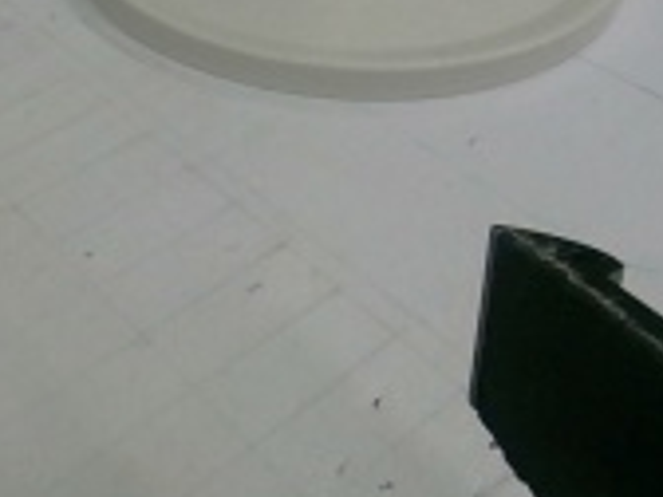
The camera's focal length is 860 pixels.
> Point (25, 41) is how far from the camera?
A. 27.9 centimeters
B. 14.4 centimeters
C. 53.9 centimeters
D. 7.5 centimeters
A
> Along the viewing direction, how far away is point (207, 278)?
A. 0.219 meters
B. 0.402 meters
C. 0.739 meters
A
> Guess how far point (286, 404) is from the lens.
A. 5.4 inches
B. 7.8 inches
B
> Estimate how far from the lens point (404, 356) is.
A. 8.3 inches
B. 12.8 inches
A
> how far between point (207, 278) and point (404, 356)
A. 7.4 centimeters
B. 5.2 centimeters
B
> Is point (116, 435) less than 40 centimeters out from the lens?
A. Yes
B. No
A
